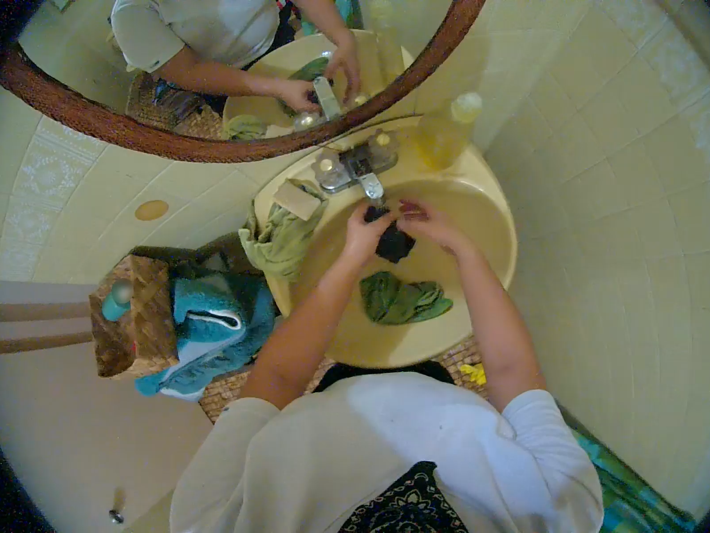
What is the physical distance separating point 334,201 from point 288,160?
115 mm

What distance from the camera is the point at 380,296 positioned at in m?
0.56

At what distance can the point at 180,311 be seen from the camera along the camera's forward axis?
49.9 centimetres

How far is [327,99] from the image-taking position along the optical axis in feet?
1.42

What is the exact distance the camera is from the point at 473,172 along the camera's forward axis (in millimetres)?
469

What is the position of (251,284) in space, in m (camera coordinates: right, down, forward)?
(-0.257, 0.045, 0.642)

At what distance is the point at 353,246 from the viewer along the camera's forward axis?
0.43 m

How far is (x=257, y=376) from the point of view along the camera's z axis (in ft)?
1.16

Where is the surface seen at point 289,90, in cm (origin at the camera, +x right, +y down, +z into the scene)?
(-14.1, -35.5, 46.1)

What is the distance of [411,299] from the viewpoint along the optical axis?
537 millimetres

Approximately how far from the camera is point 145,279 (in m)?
0.45

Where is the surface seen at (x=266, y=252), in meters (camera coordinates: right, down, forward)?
(-0.145, -0.023, 0.432)

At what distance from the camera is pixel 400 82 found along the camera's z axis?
0.33 metres
